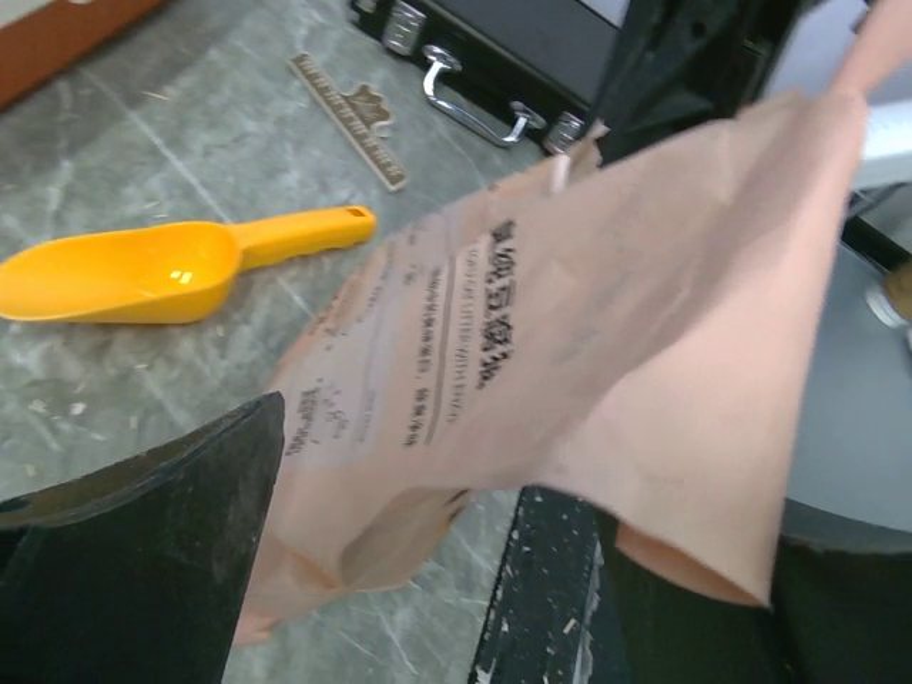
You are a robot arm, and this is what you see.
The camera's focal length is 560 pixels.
Looking at this frame, how far are the fingertips from the yellow scoop (cm)? Return JSON.
Answer:
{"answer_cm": 24.0}
